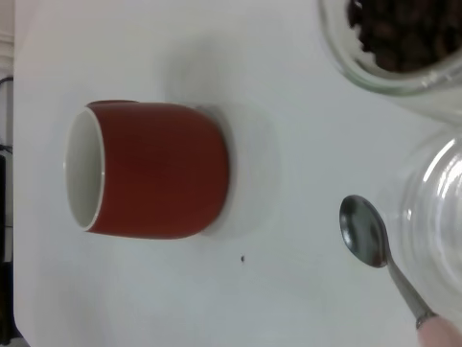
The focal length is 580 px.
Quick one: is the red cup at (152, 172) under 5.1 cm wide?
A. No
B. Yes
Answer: A.
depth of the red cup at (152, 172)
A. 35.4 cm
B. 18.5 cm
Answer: A.
